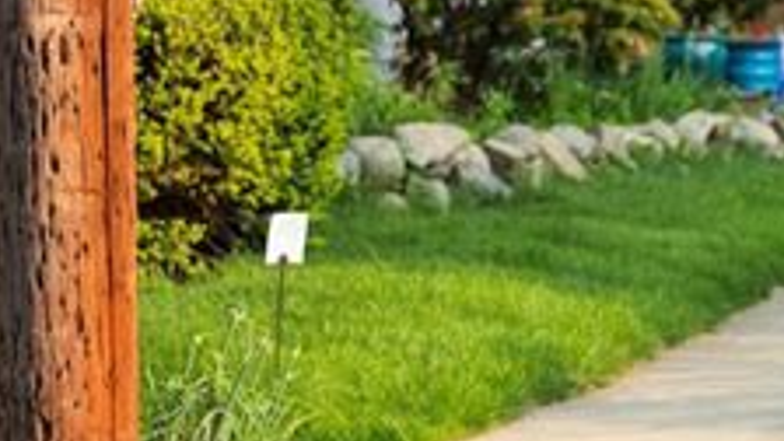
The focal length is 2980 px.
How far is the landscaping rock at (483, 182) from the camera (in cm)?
1516.8
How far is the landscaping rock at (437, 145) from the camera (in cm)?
1529.7
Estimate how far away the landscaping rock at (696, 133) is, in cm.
1864.1
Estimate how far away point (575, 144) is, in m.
16.984
